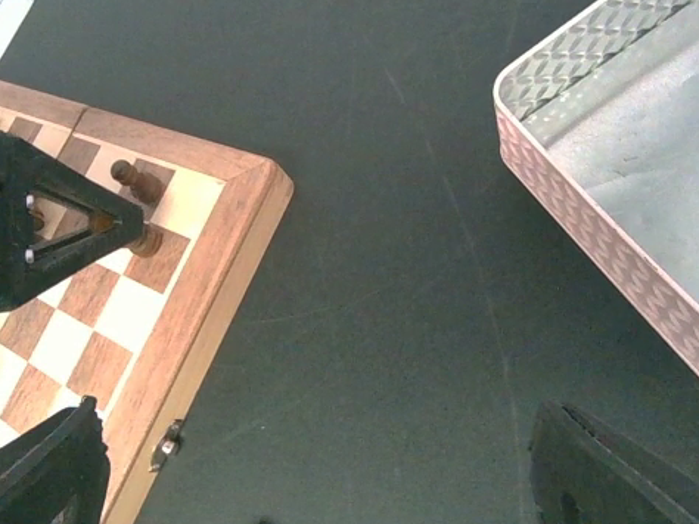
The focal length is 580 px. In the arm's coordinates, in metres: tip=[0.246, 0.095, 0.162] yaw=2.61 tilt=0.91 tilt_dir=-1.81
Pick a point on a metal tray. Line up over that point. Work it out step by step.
Metal tray: at (639, 115)
Where the gripper would land: (451, 463)
Error right in the picture ~ 0.093 m
Error up in the picture ~ 0.139 m
Picture right, in the arm's axes = (cos(yaw), sin(yaw)) = (cos(2.61), sin(2.61)) = (-0.862, 0.507)
Picture up, in the arm's axes = (-sin(yaw), cos(yaw)) = (-0.507, -0.862)
Move = error right * picture right + error up * picture up = 0.093 * (-0.862, 0.507) + 0.139 * (-0.507, -0.862) = (-0.151, -0.073) m
Target = tip + move = (0.246, 0.095) + (-0.151, -0.073) = (0.095, 0.022) m
Distance to move = sqrt((-0.151)**2 + (-0.073)**2) = 0.168 m
Already lined up (within 0.02 m)? 0.168 >= 0.02, so no
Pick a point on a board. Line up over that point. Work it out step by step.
Board: at (127, 332)
Where the gripper would land: (451, 463)
Error right in the picture ~ -0.146 m
Error up in the picture ~ 0.059 m
Picture right, in the arm's axes = (cos(yaw), sin(yaw)) = (cos(2.61), sin(2.61)) = (-0.862, 0.507)
Picture up, in the arm's axes = (-sin(yaw), cos(yaw)) = (-0.507, -0.862)
Move = error right * picture right + error up * picture up = -0.146 * (-0.862, 0.507) + 0.059 * (-0.507, -0.862) = (0.096, -0.125) m
Target = tip + move = (0.246, 0.095) + (0.096, -0.125) = (0.342, -0.030) m
Distance to move = sqrt(0.096**2 + (-0.125)**2) = 0.158 m
Already lined up (within 0.02 m)? 0.158 >= 0.02, so no
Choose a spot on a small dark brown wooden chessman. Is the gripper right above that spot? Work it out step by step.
Small dark brown wooden chessman: at (145, 185)
Where the gripper would land: (451, 463)
Error right in the picture ~ -0.137 m
Error up in the picture ~ 0.133 m
Picture right, in the arm's axes = (cos(yaw), sin(yaw)) = (cos(2.61), sin(2.61)) = (-0.862, 0.507)
Picture up, in the arm's axes = (-sin(yaw), cos(yaw)) = (-0.507, -0.862)
Move = error right * picture right + error up * picture up = -0.137 * (-0.862, 0.507) + 0.133 * (-0.507, -0.862) = (0.051, -0.184) m
Target = tip + move = (0.246, 0.095) + (0.051, -0.184) = (0.297, -0.089) m
Distance to move = sqrt(0.051**2 + (-0.184)**2) = 0.191 m
Lined up (within 0.02 m)? 0.191 >= 0.02, so no
